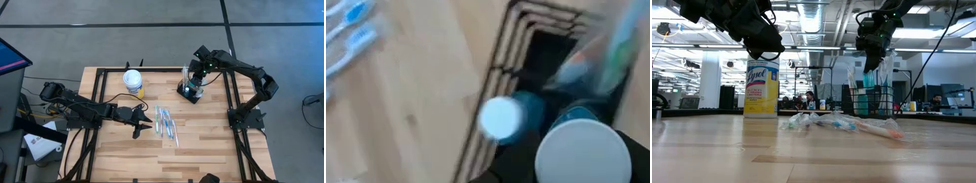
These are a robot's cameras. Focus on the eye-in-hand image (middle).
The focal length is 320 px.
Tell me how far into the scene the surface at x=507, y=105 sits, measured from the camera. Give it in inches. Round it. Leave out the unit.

7

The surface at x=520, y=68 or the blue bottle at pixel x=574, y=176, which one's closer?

blue bottle at pixel x=574, y=176

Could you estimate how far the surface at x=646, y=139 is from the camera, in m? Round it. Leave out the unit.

0.24

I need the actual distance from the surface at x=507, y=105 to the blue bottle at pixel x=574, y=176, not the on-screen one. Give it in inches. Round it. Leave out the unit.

4

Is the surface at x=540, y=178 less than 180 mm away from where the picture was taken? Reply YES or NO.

YES

